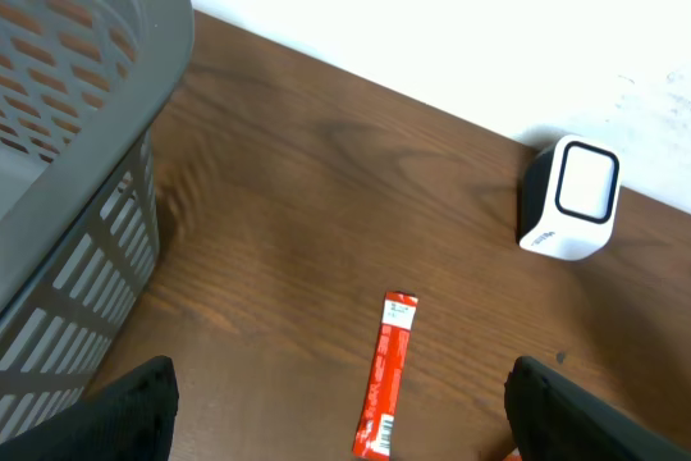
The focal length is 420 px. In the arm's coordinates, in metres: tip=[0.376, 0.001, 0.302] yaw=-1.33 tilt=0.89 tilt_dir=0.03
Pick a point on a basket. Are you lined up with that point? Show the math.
Basket: pixel (54, 71)
Where the gripper would land if lowered vertically: (251, 399)
Offset right in the picture ≈ -0.147 m
Offset up in the picture ≈ 0.178 m
Picture right, in the arm's axes = (cos(yaw), sin(yaw)) = (cos(-1.33), sin(-1.33)) = (0.238, -0.971)
Picture up, in the arm's axes = (-sin(yaw), cos(yaw)) = (0.971, 0.238)
Move = offset right * picture right + offset up * picture up = -0.147 * (0.238, -0.971) + 0.178 * (0.971, 0.238) = (0.138, 0.185) m
Goal = tip + move = (0.376, 0.001) + (0.138, 0.185) = (0.514, 0.186) m
Length of the move = sqrt(0.138^2 + 0.185^2) = 0.231 m
Lined up (within 0.02 m)? 0.231 >= 0.02, so no
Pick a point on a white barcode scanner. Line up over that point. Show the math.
White barcode scanner: pixel (570, 192)
Where the gripper would land if lowered vertically: (251, 399)
Offset right in the picture ≈ 0.319 m
Offset up in the picture ≈ 0.215 m
Picture right, in the arm's axes = (cos(yaw), sin(yaw)) = (cos(-1.33), sin(-1.33)) = (0.238, -0.971)
Picture up, in the arm's axes = (-sin(yaw), cos(yaw)) = (0.971, 0.238)
Move = offset right * picture right + offset up * picture up = 0.319 * (0.238, -0.971) + 0.215 * (0.971, 0.238) = (0.285, -0.259) m
Goal = tip + move = (0.376, 0.001) + (0.285, -0.259) = (0.661, -0.258) m
Length of the move = sqrt(0.285^2 + (-0.259)^2) = 0.385 m
Lined up before moving (within 0.02 m)? 0.385 >= 0.02, so no
